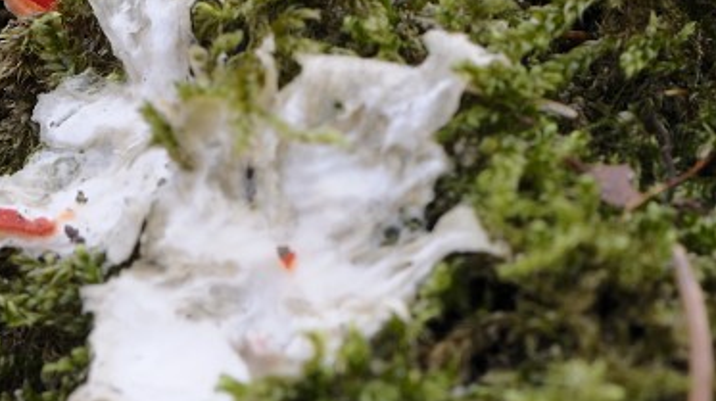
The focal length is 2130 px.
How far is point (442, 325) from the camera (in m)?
0.18
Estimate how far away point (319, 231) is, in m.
0.18
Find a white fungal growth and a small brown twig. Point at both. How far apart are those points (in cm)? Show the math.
White fungal growth: pixel (223, 208), depth ≈ 18.3 cm
Small brown twig: pixel (695, 380), depth ≈ 17.1 cm
Gap across the image ≈ 4.1 cm
Depth gap = 18.3 − 17.1 = 1.2 cm
Total distance = √(gap across the image² + depth gap²) = √(4.1² + 1.2²) = 4.3 cm
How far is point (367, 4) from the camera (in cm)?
19.3
